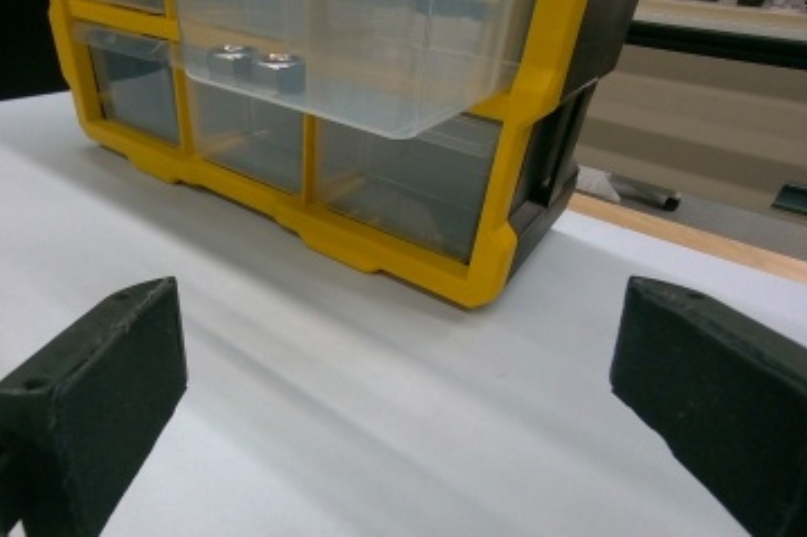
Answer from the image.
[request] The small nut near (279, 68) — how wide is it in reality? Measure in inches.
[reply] 0.5 inches
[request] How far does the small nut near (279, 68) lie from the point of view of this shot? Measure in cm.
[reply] 18.1 centimeters
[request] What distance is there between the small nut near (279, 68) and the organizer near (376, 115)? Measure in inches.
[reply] 1.8 inches
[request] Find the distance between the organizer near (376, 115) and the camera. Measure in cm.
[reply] 16.3 centimeters
